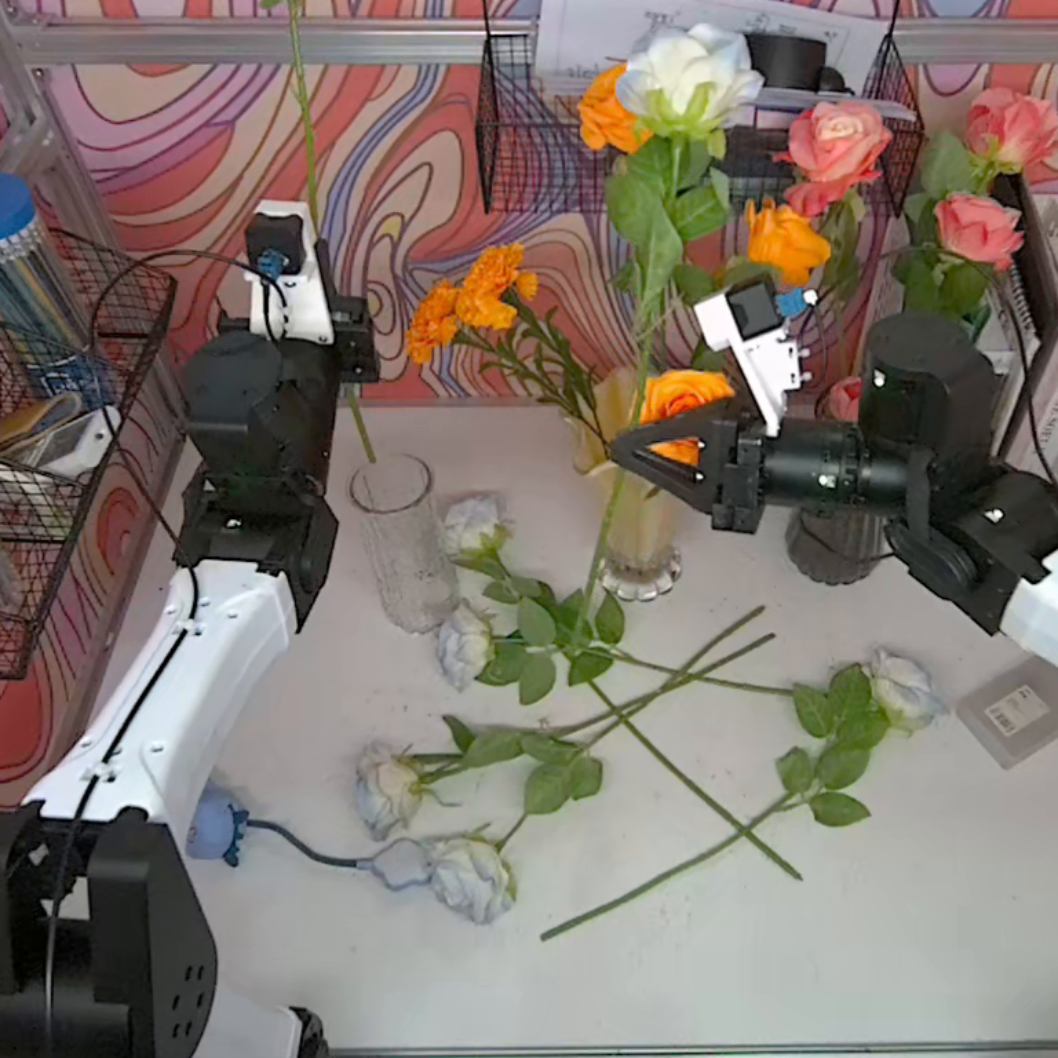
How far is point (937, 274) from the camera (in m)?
0.870
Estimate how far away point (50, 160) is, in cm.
95.4
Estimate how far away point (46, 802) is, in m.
0.447
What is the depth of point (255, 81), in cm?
96.0
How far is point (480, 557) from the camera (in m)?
1.045
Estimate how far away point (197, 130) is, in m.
0.995
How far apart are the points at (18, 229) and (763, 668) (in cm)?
73.3
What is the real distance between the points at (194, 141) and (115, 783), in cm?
75.2
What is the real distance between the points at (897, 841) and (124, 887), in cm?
67.3
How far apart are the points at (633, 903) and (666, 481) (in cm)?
41.5
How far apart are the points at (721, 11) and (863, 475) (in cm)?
47.6
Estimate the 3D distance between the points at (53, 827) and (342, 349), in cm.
35.9
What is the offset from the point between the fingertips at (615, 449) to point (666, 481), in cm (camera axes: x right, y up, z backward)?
3.3, -2.1, 1.5
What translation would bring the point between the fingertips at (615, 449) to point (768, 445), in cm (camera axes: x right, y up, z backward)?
9.3, 0.0, 5.0
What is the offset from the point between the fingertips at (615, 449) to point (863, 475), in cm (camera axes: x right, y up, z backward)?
14.7, -1.9, 6.3
